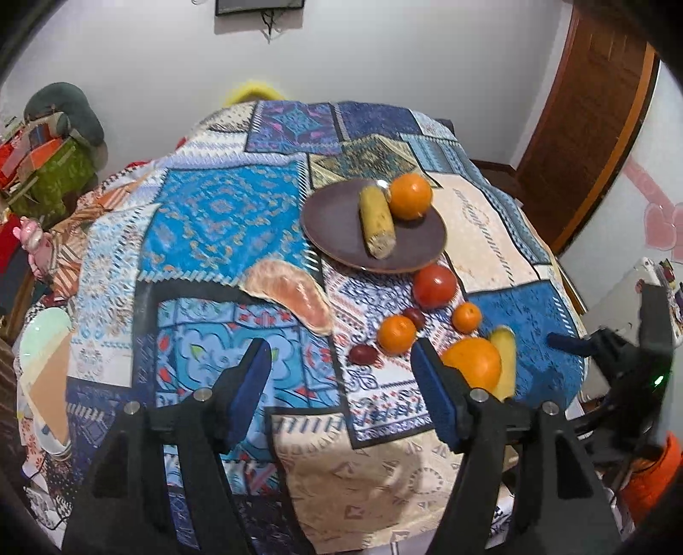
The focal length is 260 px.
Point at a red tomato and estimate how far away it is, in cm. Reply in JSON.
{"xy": [434, 285], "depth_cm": 25.9}
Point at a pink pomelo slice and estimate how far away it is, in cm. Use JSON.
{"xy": [295, 292], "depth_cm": 25.6}
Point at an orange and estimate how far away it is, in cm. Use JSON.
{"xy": [410, 196], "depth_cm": 32.4}
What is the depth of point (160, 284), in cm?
24.5
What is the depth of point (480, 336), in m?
0.267
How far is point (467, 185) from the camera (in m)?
0.464
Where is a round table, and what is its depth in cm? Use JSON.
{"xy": [383, 491], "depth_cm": 14.9}
